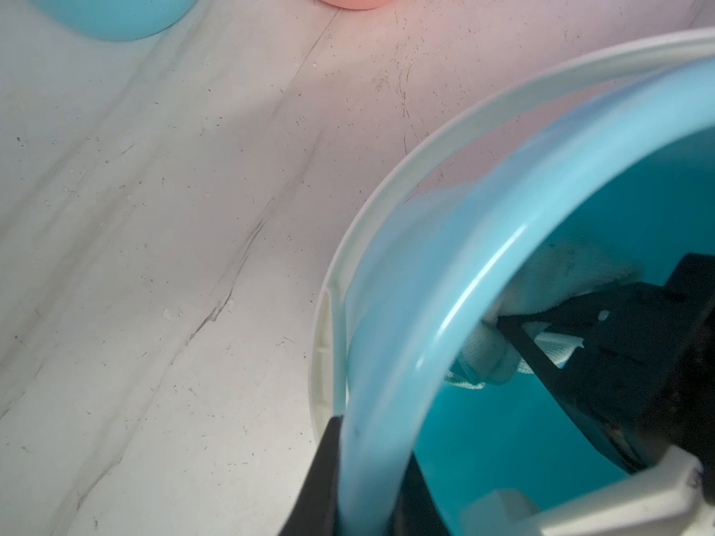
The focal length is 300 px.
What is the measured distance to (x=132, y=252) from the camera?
283mm

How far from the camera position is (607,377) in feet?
0.344

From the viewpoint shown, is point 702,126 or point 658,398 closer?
point 702,126

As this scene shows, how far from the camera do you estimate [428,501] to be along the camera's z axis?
0.202ft

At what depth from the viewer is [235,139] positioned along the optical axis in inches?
11.66

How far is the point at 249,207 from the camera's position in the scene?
0.291 metres

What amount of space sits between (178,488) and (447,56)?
1.532 feet

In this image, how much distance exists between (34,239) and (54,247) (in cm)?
1.8

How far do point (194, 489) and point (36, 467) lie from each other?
13.1 cm

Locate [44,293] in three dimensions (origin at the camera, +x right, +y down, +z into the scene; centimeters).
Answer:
(-27.6, 2.1, 27.6)

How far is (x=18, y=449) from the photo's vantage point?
265 mm

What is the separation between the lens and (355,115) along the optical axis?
30.4 centimetres

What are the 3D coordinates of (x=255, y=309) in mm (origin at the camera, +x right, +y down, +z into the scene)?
(-94, 36, 283)

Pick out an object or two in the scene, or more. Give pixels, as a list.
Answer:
- bucket [410,287]

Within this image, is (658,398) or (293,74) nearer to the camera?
(658,398)

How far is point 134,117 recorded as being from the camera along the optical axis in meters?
0.293

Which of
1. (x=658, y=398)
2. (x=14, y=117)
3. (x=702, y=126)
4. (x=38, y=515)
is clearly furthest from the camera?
(x=14, y=117)

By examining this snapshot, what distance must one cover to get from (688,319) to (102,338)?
383mm
